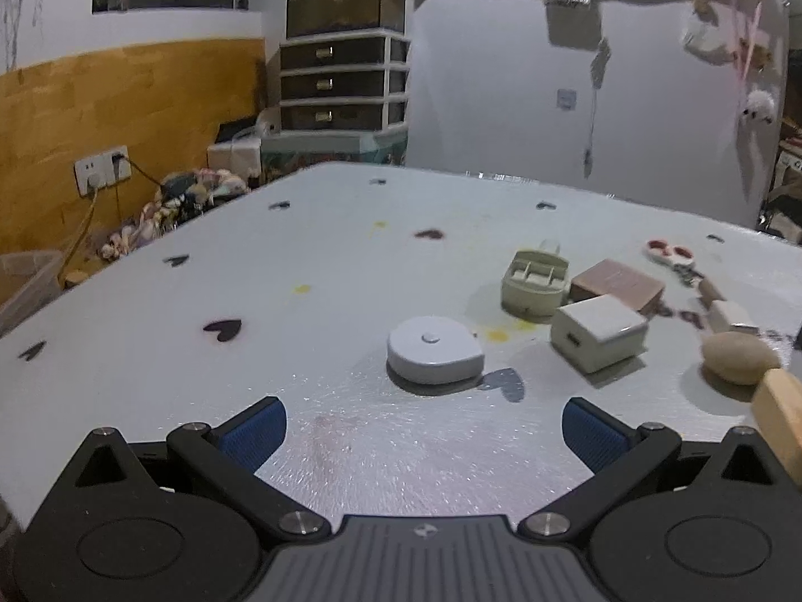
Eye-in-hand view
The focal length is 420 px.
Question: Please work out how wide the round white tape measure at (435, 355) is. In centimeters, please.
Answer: ~5.7 centimeters

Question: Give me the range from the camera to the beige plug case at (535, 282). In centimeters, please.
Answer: ~31.1 centimeters

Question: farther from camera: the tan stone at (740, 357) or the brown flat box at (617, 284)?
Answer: the brown flat box

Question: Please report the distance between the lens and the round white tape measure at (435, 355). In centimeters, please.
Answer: ~23.8 centimeters

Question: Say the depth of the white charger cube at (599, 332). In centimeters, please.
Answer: ~24.0 centimeters

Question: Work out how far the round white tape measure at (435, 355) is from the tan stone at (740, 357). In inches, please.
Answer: ~8.1 inches

